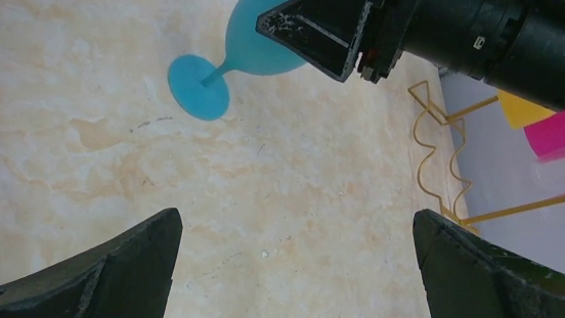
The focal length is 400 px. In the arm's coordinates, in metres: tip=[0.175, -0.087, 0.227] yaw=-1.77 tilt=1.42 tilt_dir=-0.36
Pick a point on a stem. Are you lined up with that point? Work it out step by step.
Stem: at (224, 66)
Spot straight below the gripper: (84, 291)
Error right in the picture ~ 0.056 m
Error up in the picture ~ 0.206 m
Picture right, in the arm's axes = (cos(yaw), sin(yaw)) = (cos(-1.77), sin(-1.77)) = (-0.198, -0.980)
Picture up, in the arm's axes = (-sin(yaw), cos(yaw)) = (0.980, -0.198)
Move = error right * picture right + error up * picture up = 0.056 * (-0.198, -0.980) + 0.206 * (0.980, -0.198) = (0.191, -0.096) m
Target = tip + move = (0.175, -0.087) + (0.191, -0.096) = (0.366, -0.183) m
Distance to move = sqrt(0.191**2 + (-0.096)**2) = 0.214 m
Lined up (within 0.02 m)? 0.214 >= 0.02, so no
